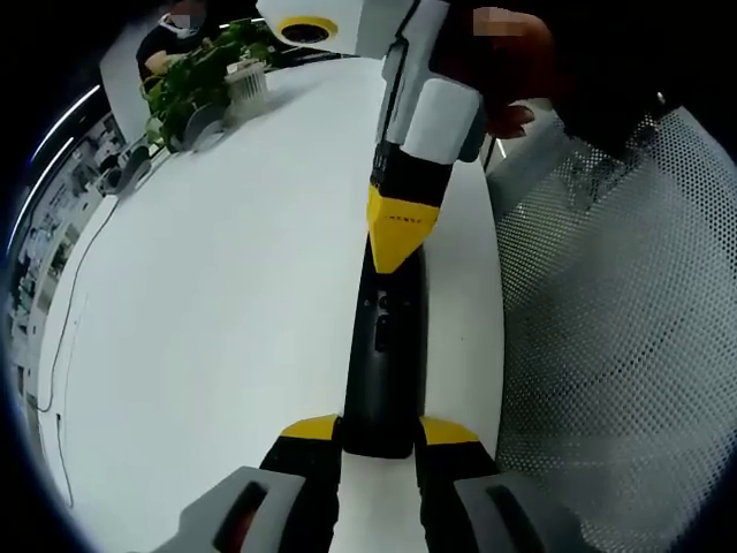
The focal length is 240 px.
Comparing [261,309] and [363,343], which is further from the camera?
[261,309]

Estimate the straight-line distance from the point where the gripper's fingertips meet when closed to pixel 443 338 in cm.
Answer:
5.2

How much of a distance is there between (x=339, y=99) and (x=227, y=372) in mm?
489

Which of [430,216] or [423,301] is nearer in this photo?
[430,216]

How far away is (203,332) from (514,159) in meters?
0.31

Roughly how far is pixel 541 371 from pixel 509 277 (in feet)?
0.25

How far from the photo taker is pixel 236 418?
0.12 metres

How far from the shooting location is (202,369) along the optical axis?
13.4 centimetres

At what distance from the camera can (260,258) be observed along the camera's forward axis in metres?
0.17

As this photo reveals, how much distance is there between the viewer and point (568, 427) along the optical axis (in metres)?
0.08

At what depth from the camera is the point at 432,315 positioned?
5.97 inches

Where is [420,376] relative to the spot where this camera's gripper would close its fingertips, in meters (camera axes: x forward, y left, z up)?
(0.007, -0.025, 0.005)

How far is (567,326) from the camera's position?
0.11 m

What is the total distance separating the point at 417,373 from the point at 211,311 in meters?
0.16

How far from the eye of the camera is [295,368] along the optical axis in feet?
0.45

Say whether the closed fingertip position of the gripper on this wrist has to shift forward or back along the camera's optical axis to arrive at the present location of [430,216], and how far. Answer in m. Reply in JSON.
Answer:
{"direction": "back", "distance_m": 0.025}

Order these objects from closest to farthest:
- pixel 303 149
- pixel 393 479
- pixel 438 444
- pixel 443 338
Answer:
pixel 438 444 → pixel 393 479 → pixel 443 338 → pixel 303 149

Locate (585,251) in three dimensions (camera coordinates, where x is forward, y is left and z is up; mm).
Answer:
(106, -123, 26)

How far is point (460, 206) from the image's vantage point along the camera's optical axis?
0.20 meters

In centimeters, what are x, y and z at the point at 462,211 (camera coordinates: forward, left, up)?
(19.5, -7.1, 7.3)

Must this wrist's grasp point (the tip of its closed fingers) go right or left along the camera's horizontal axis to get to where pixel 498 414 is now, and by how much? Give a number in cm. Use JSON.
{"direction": "right", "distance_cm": 7.3}

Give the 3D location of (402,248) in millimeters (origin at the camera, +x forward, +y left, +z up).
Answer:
(112, -10, 22)

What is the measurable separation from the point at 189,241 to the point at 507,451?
32.2 centimetres

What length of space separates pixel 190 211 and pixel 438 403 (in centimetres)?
32.1

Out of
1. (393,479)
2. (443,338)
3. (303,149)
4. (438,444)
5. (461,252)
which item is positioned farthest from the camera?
(303,149)

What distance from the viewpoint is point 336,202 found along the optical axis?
201mm

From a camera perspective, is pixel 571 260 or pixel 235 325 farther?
pixel 235 325
